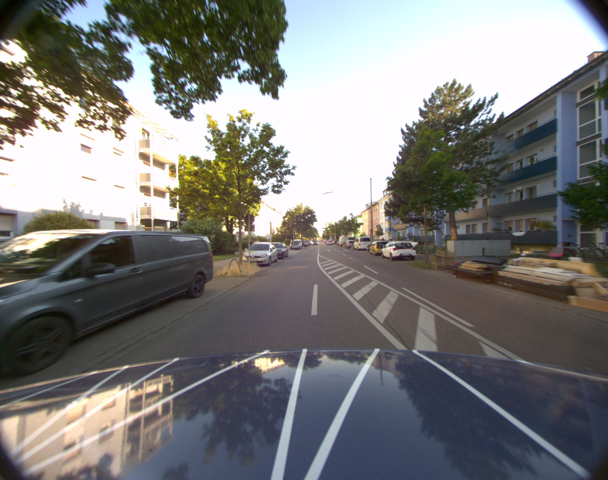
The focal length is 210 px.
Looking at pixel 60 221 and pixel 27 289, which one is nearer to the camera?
pixel 27 289

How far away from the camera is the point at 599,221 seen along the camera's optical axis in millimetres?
8947

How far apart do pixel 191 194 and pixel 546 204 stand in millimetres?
24319

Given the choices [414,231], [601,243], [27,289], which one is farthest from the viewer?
[414,231]

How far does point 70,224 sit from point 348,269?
49.6 ft

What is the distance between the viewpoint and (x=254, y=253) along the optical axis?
13211mm

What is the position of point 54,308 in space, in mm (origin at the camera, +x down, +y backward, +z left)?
(888, -2855, 3350)

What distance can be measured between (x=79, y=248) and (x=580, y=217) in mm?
17801

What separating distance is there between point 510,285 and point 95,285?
10.1 metres

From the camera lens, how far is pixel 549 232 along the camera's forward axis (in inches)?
637

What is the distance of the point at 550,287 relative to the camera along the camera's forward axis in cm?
538

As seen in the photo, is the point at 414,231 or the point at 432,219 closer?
the point at 432,219

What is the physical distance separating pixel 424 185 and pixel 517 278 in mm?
7308

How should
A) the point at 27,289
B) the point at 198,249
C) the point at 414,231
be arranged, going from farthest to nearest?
the point at 414,231 → the point at 198,249 → the point at 27,289

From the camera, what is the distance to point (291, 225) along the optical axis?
144 feet

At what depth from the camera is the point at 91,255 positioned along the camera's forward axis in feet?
11.3

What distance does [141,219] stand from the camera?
57.4 feet

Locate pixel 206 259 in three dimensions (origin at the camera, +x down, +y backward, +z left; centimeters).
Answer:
(53, -652, 303)

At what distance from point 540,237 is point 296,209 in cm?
3410

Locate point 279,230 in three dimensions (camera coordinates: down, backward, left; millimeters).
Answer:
(-3914, -71277, 8685)

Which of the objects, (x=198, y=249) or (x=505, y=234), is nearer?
(x=198, y=249)

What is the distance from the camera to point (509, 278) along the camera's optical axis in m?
6.61

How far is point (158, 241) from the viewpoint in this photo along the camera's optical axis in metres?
4.80
